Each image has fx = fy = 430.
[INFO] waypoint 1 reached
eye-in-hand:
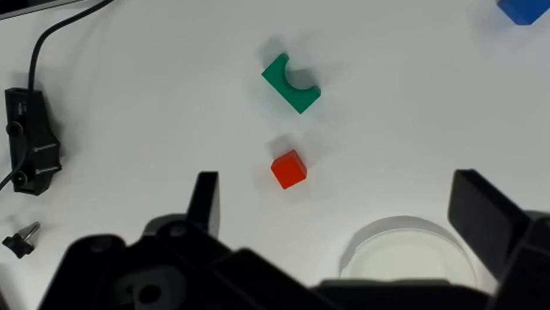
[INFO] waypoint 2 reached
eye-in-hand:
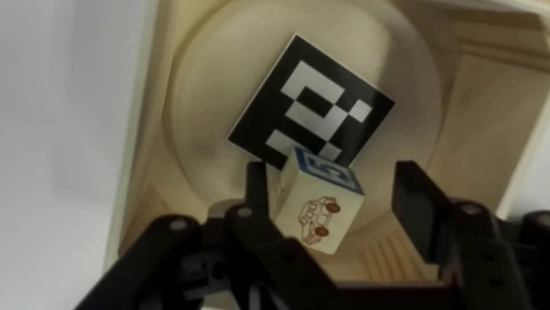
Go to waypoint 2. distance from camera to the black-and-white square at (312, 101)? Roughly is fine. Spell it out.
eighteen centimetres
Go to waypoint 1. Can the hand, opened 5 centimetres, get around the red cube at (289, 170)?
yes
